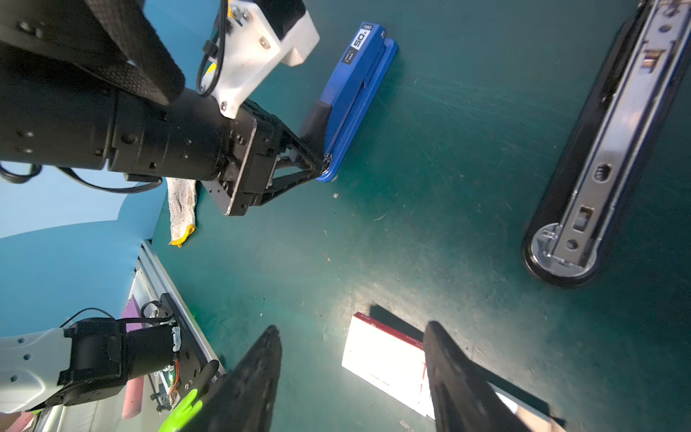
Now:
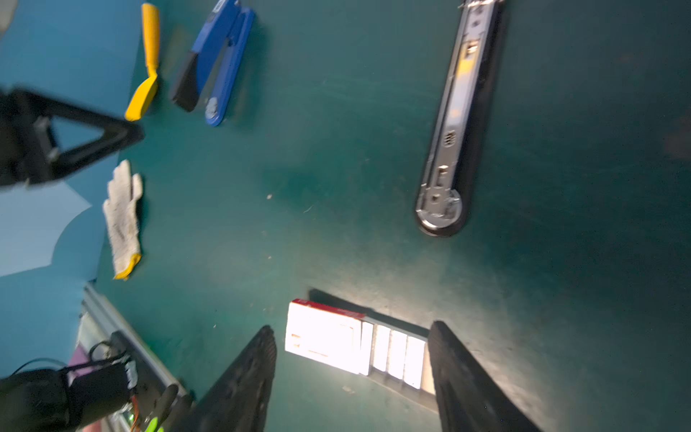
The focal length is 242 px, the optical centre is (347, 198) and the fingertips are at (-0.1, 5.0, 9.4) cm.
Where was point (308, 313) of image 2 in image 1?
[373, 333]
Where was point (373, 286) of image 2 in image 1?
[453, 321]
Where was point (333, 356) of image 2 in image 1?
[396, 387]
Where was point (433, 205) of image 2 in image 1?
[568, 251]
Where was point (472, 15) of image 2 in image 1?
[658, 17]
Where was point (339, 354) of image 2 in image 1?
[403, 387]
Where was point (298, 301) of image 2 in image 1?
[361, 317]
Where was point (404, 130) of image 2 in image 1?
[518, 148]
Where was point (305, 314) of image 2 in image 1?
[369, 332]
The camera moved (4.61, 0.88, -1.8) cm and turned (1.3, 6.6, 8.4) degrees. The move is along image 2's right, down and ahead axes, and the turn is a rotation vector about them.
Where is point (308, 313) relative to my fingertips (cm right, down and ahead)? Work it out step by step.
In image 1: (373, 333)
Lens distortion: small
Without the rotation = (373, 333) rotated by (-1.3, -6.6, -8.4) degrees = (365, 336)
Disparity in x = 365 - 308 = 57 px
Pixels from centre = 365 - 347 = 18 px
Depth = (focal length * move right - pixels from centre * move ahead) / disparity = (242 * 4.61 - 18 * (-1.8)) / 57 = (1115.62 - (-32.4)) / 57 = 1148.02 / 57 = 20.1 cm
Right of the camera: about -3.2 cm
Down from the camera: about 9.0 cm
From the fingertips = (right, down, depth) - fingertips = (-3.2, 9.0, 20.1) - (-0.1, 5.0, 9.4) = (-3.1, 4.0, 10.7) cm
Would closing now pinch that exact spot? no
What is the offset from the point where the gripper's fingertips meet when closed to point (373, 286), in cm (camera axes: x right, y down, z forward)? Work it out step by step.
In image 1: (453, 321)
Lens distortion: small
Without the rotation = (453, 321) rotated by (-1.3, -6.6, -8.4) degrees = (439, 308)
Disparity in x = 439 - 373 = 66 px
Pixels from centre = 439 - 347 = 92 px
Depth = (focal length * move right - pixels from centre * move ahead) / disparity = (242 * 4.61 - 92 * (-1.8)) / 66 = (1115.62 - (-165.6)) / 66 = 1281.22 / 66 = 19.4 cm
Right of the camera: about 2.1 cm
Down from the camera: about 6.6 cm
From the fingertips = (right, down, depth) - fingertips = (2.1, 6.6, 19.4) - (-0.1, 5.0, 9.4) = (2.2, 1.6, 10.0) cm
Would closing now pinch that exact spot? no
